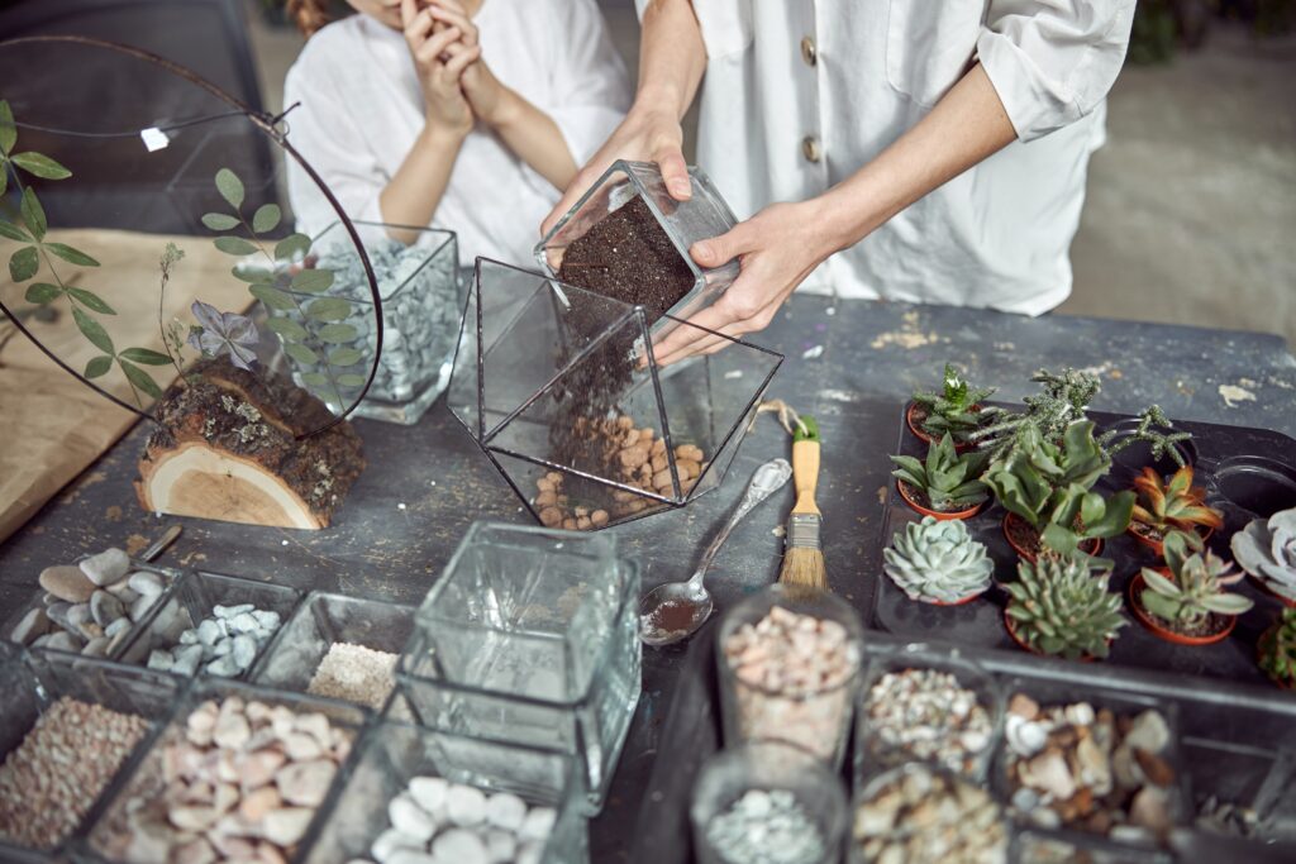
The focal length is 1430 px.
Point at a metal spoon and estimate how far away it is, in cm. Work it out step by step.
Pixel: (692, 595)
Edge pixels: (648, 644), (784, 459)
Size in pixels = √((784 - 648)² + (644 - 459)²) = 230 px
True size ≈ 15.3 cm
Depth = focal length × true size / size in pixels = 1430 × 15.3 / 230 = 95.1 cm
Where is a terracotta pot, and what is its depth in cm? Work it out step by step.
Pixel: (1034, 555)
Edge pixels: (1004, 533), (1101, 549)
Size in pixels = √((1101 - 1004)² + (549 - 533)²) = 98 px
True size ≈ 6.4 cm
Depth = focal length × true size / size in pixels = 1430 × 6.4 / 98 = 93.4 cm
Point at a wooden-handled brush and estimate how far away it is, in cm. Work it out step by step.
Pixel: (805, 514)
Edge pixels: (804, 585), (806, 416)
Size in pixels = √((806 - 804)² + (585 - 416)²) = 169 px
True size ≈ 11.7 cm
Depth = focal length × true size / size in pixels = 1430 × 11.7 / 169 = 99.0 cm
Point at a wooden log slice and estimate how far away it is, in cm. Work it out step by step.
Pixel: (247, 452)
Edge pixels: (151, 439), (363, 468)
Size in pixels = √((363 - 151)² + (468 - 439)²) = 214 px
True size ≈ 15.4 cm
Depth = focal length × true size / size in pixels = 1430 × 15.4 / 214 = 102.9 cm
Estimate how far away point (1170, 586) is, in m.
0.861
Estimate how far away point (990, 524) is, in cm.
95.2
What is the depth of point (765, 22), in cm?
120.2
